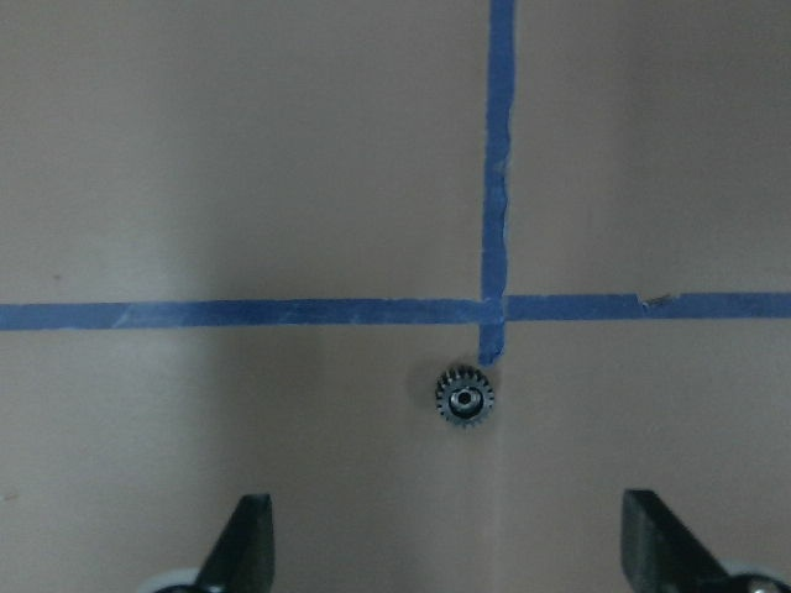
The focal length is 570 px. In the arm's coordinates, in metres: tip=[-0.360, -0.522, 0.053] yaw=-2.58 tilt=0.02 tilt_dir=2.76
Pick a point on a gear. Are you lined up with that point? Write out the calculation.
Gear: at (465, 394)
Spot straight below the gripper: (429, 423)
Offset right in the image ≈ 0.014 m
Offset up in the image ≈ 0.014 m
Image right, in the arm's axes = (cos(yaw), sin(yaw)) = (cos(-2.58), sin(-2.58)) = (-0.846, -0.533)
Image up, in the arm's axes = (-sin(yaw), cos(yaw)) = (0.533, -0.846)
Move = offset right × image right + offset up × image up = 0.014 × (-0.846, -0.533) + 0.014 × (0.533, -0.846) = (-0.004, -0.019) m
Goal = tip + move = (-0.360, -0.522) + (-0.004, -0.019) = (-0.364, -0.541) m
Distance to move = √((-0.004)² + (-0.019)²) = 0.019 m
Lined up (within 0.02 m)? 0.019 < 0.02, so yes
